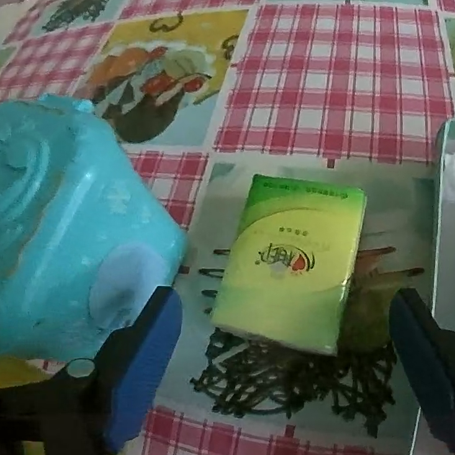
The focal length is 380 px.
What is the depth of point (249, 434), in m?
0.128
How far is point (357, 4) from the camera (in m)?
0.232
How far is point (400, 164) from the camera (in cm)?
17.3
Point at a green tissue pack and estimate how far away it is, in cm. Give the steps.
Location: (287, 279)
Endpoints: (231, 248), (352, 274)
Size in the image = √((352 − 231)² + (274 − 248)²) = 124 px
Physical size ≈ 4.6 cm
Distance from the camera = focal length × physical size ÷ size in the image = 380 × 4.6 ÷ 124 = 14.1 cm
